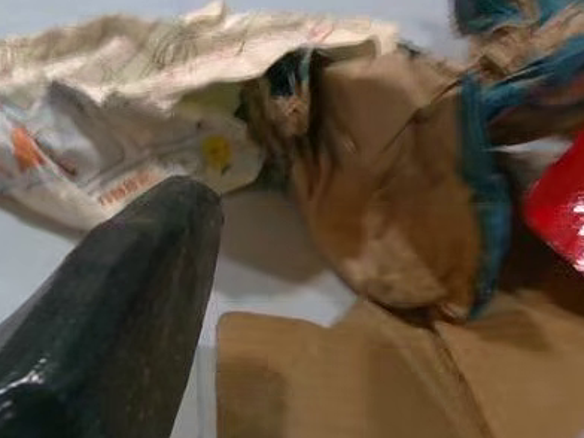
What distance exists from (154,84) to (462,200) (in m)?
0.090

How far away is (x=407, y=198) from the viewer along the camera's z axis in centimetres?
15.3

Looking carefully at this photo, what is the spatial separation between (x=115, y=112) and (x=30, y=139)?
0.025m

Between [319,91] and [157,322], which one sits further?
[319,91]

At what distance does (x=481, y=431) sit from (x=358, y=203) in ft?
0.222

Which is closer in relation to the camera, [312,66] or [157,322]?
[157,322]

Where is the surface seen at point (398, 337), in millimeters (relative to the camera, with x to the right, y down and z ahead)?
(26, 29, 149)

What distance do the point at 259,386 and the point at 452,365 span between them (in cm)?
4.5

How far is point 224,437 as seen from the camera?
131 mm

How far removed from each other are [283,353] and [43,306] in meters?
0.084

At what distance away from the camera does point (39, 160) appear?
0.577 ft

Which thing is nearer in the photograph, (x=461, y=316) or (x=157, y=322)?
(x=157, y=322)

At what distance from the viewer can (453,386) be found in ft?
0.448

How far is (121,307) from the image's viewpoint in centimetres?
6.7

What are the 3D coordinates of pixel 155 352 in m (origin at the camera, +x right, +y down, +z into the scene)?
(-0.016, 0.016, 0.075)

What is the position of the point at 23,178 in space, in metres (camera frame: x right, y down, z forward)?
(-0.075, -0.012, 0.179)

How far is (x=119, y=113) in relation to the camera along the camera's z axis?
0.174 metres

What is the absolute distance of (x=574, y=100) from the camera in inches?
6.37

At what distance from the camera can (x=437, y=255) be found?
152mm

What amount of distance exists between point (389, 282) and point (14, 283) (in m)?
0.096

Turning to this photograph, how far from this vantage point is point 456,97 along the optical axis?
0.131 meters
